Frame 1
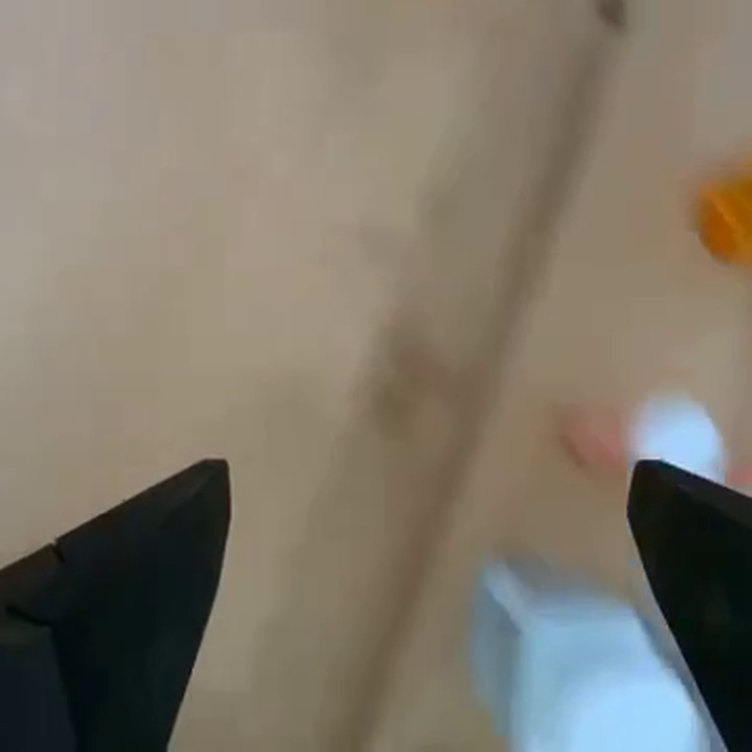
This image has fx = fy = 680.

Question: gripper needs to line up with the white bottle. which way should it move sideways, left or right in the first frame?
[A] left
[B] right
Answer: B

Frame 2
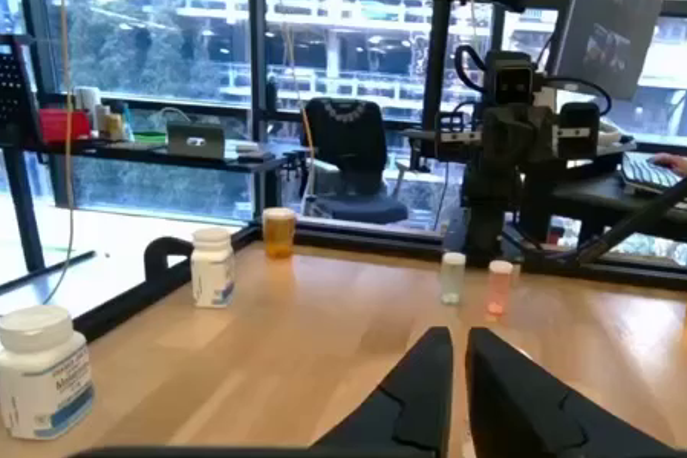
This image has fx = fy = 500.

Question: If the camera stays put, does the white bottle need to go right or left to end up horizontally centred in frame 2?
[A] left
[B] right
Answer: B

